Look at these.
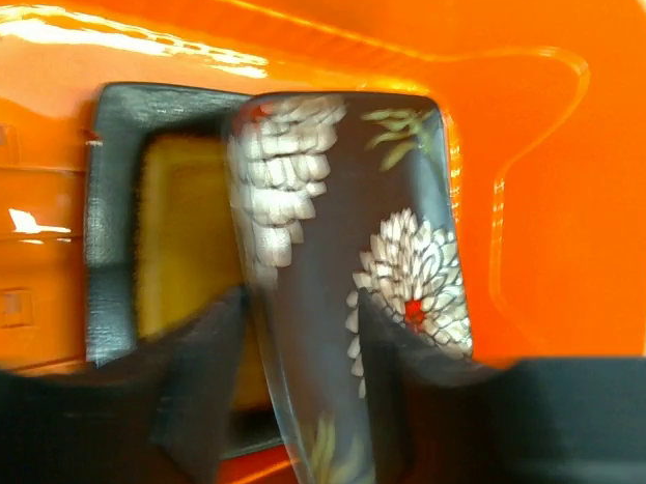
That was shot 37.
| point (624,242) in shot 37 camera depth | 0.265 m |
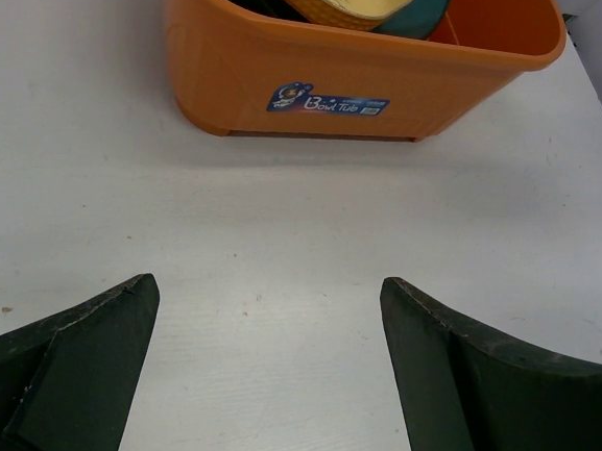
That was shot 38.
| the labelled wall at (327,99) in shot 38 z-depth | 0.375 m |
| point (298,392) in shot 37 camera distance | 0.142 m |
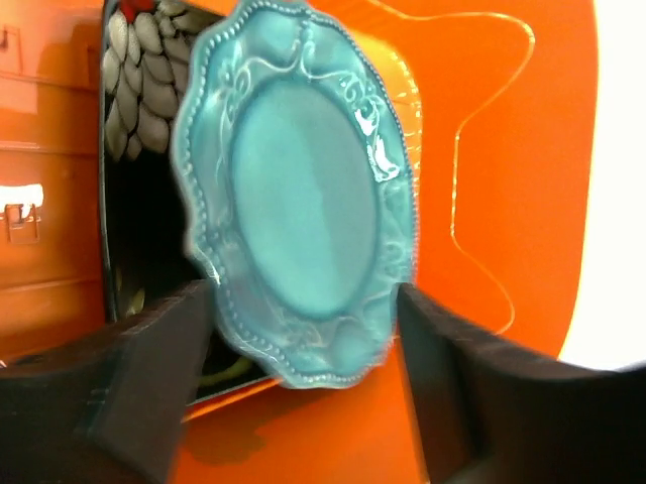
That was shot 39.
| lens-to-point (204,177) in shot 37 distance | 0.219 m |
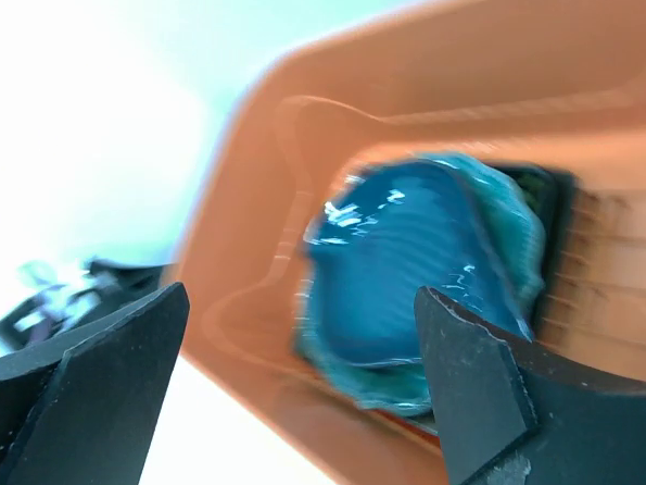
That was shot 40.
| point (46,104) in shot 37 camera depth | 0.184 m |
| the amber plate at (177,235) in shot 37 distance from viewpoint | 0.212 m |
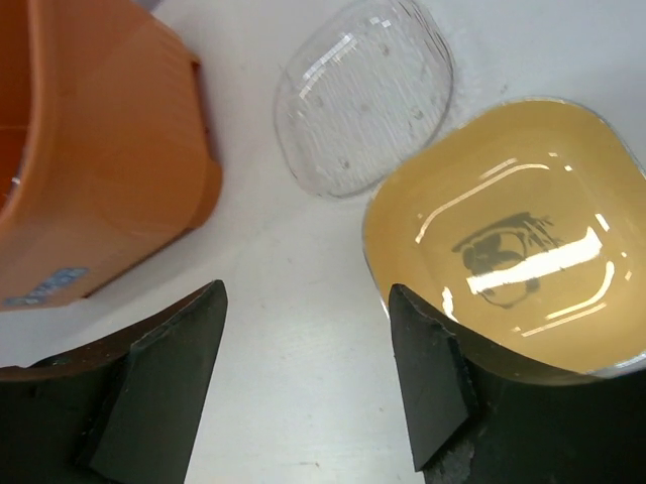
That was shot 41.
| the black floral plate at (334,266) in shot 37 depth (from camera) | 0.154 m |
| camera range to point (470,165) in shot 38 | 0.541 m |
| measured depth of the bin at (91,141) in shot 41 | 0.273 m |
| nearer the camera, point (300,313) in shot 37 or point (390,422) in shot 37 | Point (390,422) in shot 37 |
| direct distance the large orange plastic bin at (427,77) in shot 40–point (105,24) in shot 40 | 0.546 m |
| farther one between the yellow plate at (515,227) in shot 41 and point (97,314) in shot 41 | Point (97,314) in shot 41 |
